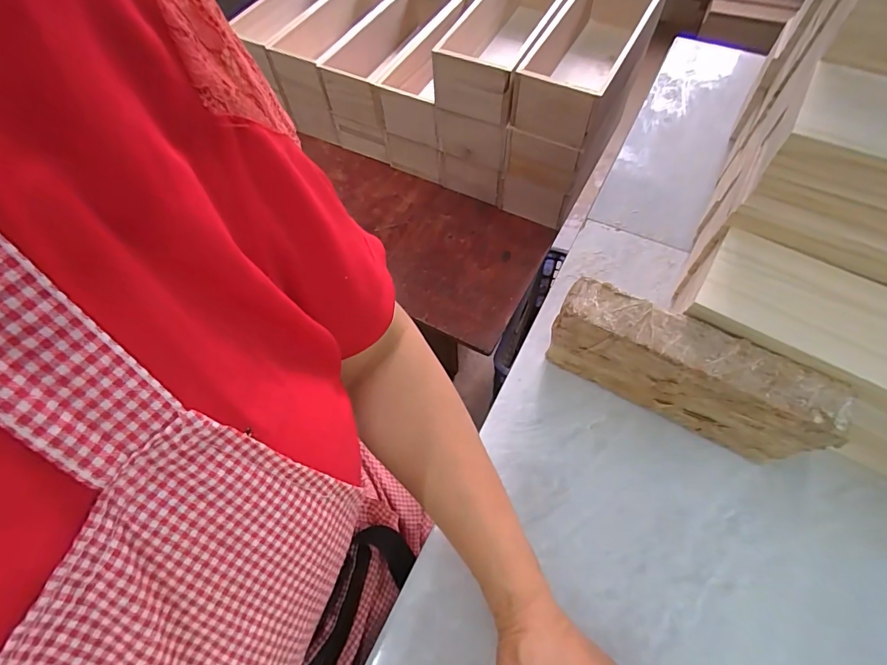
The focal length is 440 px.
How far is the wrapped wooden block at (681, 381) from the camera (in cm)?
37.4
